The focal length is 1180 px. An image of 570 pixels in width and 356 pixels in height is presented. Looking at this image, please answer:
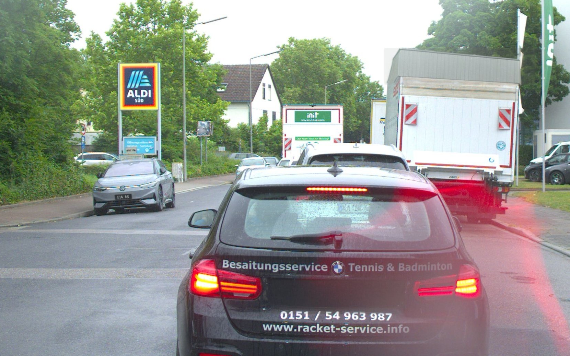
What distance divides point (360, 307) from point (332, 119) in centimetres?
3577

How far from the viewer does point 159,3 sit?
7397 centimetres

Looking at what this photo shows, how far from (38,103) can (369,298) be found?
32380 mm

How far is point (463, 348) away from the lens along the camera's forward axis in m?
5.91

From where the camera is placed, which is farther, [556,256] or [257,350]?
[556,256]

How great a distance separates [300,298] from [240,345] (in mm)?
384

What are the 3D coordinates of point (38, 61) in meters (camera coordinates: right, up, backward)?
(-7.77, 3.66, -37.19)

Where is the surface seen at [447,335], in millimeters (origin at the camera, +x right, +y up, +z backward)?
(829, -798, -5998)

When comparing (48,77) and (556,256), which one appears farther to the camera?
(48,77)

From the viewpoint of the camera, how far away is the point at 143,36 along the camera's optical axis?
7210cm

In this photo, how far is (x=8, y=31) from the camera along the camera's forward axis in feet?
101

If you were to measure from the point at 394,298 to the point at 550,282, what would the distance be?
29.6 ft

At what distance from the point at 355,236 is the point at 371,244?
13cm

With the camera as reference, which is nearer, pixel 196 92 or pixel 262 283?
pixel 262 283

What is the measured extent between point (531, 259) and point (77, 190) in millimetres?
25369

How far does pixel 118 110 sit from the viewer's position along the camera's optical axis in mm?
72243

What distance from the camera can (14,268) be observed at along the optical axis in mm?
15671

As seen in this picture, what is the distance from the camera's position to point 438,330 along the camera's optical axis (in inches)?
236

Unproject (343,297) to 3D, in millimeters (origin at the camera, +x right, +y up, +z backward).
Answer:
(299, -612, -6037)

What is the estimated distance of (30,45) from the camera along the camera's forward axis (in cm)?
3560

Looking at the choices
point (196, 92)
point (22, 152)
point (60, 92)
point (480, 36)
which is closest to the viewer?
point (22, 152)

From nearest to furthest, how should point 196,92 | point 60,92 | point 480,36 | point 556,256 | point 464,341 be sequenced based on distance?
point 464,341, point 556,256, point 60,92, point 196,92, point 480,36

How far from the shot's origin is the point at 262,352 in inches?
235
